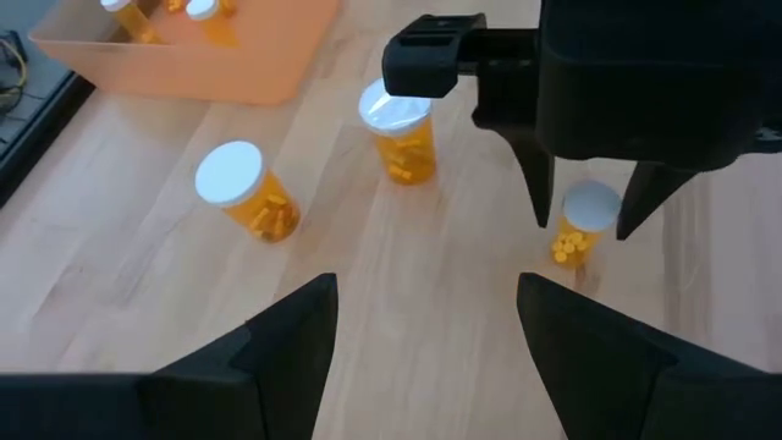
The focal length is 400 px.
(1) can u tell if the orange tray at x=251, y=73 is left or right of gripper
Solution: Left.
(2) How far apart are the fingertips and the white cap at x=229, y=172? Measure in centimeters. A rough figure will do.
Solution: 18 centimeters.
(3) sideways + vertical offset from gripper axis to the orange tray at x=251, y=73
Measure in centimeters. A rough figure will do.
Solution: 13 centimeters to the left, then 6 centimeters up.
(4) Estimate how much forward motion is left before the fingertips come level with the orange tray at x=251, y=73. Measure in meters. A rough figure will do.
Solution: 0.25 meters.
